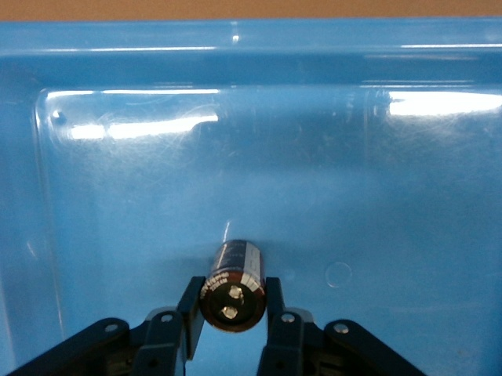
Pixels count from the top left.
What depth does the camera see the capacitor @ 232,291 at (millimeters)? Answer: Maybe 136 mm.
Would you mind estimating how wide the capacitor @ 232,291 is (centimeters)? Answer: It's about 2.7 cm across.
